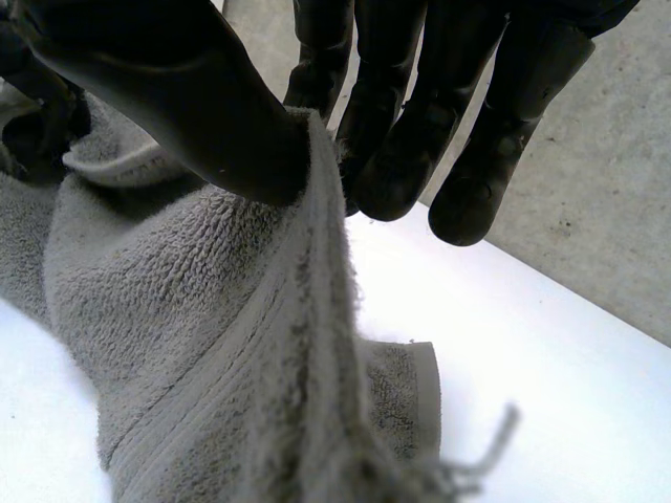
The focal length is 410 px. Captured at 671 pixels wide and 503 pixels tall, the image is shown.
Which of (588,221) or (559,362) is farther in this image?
(588,221)

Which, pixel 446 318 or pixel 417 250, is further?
pixel 417 250

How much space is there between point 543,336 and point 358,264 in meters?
0.21

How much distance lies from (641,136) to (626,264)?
6.28 inches

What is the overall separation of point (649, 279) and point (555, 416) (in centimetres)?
29.5

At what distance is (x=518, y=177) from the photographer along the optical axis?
1.920 ft

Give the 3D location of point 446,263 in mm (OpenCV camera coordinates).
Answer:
(145, 20, 523)

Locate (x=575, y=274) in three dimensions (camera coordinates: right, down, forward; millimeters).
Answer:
(335, 36, 565)

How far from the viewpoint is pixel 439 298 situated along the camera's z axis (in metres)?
0.45

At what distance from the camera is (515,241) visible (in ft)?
1.99

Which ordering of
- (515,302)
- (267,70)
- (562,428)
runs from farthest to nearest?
(267,70), (515,302), (562,428)

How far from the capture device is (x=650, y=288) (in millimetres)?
516

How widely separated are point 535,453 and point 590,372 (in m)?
0.16

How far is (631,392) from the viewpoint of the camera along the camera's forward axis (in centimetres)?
40.5

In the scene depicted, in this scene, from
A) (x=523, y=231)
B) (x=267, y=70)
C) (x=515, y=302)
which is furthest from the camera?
(x=267, y=70)

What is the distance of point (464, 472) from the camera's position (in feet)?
0.89

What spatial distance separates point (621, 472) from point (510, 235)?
355mm

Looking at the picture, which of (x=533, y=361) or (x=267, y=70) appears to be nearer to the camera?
(x=533, y=361)

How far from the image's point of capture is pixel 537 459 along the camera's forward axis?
296mm

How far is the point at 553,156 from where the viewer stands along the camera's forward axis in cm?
55.3

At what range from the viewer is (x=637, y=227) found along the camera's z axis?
1.679ft

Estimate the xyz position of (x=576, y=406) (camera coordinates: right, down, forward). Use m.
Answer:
(0.215, 0.139, 0.361)

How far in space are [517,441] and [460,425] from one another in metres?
0.04
